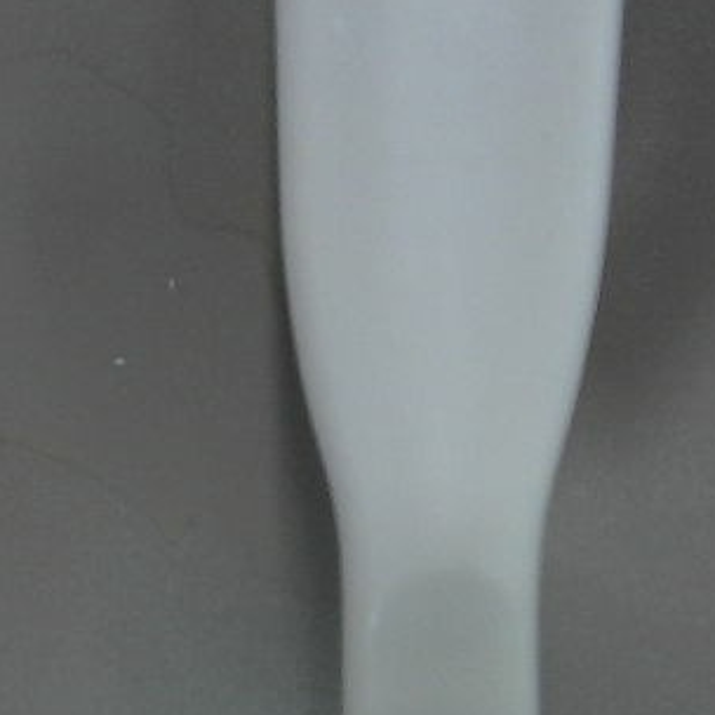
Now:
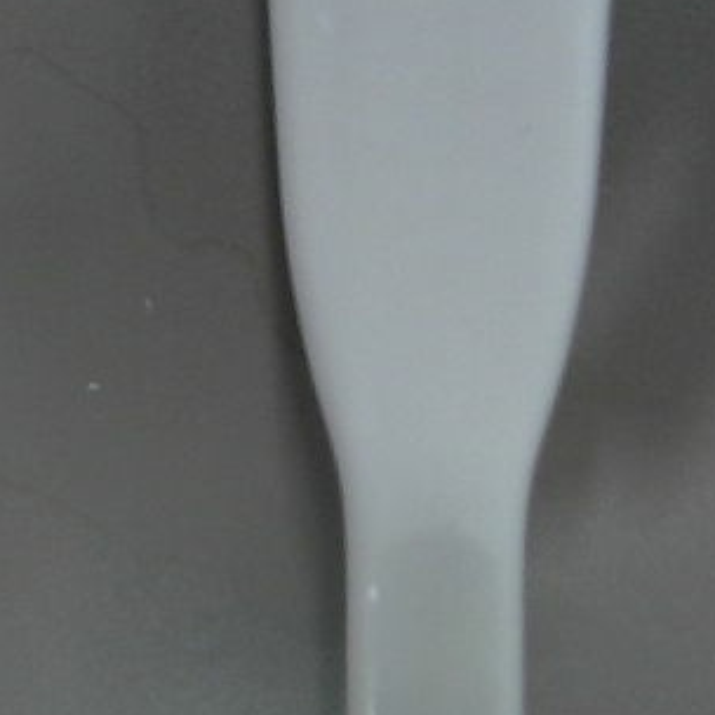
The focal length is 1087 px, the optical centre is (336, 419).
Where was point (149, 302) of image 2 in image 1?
[171, 282]
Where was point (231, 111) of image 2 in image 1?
[248, 106]
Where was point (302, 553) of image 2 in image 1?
[311, 519]
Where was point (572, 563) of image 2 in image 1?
[563, 528]
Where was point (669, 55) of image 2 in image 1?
[646, 53]
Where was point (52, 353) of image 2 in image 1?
[82, 330]
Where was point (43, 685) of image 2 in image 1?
[68, 646]
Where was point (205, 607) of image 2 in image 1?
[221, 571]
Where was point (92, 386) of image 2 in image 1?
[118, 361]
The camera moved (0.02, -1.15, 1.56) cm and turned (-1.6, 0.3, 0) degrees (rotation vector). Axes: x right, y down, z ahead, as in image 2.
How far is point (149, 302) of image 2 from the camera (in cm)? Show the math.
Same point in image 1: (171, 282)
Lens distortion: small
With the camera's turn undone = (171, 282) rotated by (1.6, -0.3, 0) degrees = (165, 251)
Parallax in y = 251 - 302 = -51 px
Pixels from centre = 251 - 419 = -168 px
Depth = (focal length * move down - pixels from centre * move ahead) / parallax = (1087 * (-1.15) - (-168) * 1.56) / (-51) = (-1250.05 - (-262.08)) / (-51) = -987.97 / (-51) = 19.4 cm
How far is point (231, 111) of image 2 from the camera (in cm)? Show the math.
Same point in image 1: (248, 106)
Lens distortion: small
With the camera's turn undone = (248, 106) rotated by (1.6, -0.3, 0) degrees = (241, 73)
Parallax in y = 73 - 111 = -38 px
Pixels from centre = 73 - 419 = -346 px
Depth = (focal length * move down - pixels from centre * move ahead) / parallax = (1087 * (-1.15) - (-346) * 1.56) / (-38) = (-1250.05 - (-539.76)) / (-38) = -710.29 / (-38) = 18.7 cm
